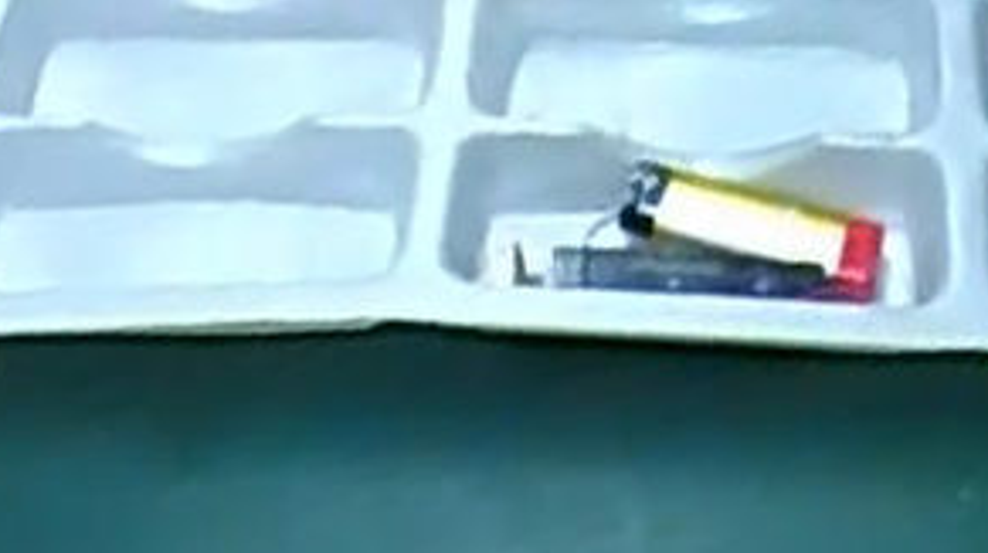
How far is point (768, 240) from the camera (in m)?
0.490
